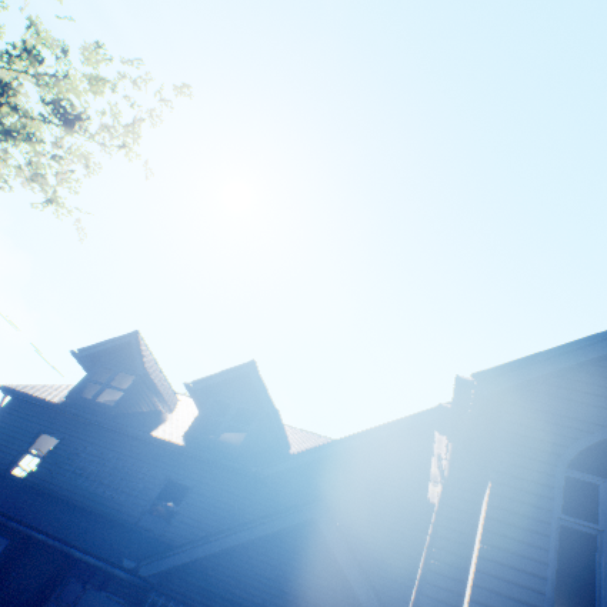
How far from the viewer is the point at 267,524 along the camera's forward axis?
8.82 metres

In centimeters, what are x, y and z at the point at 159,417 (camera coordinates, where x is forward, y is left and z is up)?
(1663, 508, -421)

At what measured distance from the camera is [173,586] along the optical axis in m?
8.74

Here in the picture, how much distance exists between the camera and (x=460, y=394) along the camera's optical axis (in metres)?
6.29

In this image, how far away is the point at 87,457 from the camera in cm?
1435

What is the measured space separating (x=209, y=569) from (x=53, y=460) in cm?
803

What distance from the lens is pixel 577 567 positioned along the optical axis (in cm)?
862

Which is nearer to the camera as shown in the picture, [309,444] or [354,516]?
[354,516]

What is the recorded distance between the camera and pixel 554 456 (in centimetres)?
575

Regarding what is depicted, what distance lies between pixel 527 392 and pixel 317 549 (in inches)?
207

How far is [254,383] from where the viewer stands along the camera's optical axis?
15111 millimetres

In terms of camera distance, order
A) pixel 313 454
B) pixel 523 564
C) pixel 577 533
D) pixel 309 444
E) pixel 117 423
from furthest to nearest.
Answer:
1. pixel 309 444
2. pixel 117 423
3. pixel 313 454
4. pixel 577 533
5. pixel 523 564

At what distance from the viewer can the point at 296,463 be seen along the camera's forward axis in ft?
41.2

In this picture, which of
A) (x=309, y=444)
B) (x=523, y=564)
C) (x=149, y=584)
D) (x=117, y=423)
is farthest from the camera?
(x=309, y=444)

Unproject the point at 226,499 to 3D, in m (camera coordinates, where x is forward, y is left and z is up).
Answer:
(12.55, 2.11, -5.53)

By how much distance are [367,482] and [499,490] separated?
718 cm

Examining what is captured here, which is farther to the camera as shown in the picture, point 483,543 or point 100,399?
point 100,399

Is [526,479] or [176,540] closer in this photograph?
[526,479]

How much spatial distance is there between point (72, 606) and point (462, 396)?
11.1 meters

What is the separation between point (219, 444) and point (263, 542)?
5.40 m

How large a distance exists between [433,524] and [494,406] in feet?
7.16

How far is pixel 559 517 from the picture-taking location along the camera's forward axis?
5.17m

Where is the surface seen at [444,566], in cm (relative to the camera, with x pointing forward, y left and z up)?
(597, -201, -374)
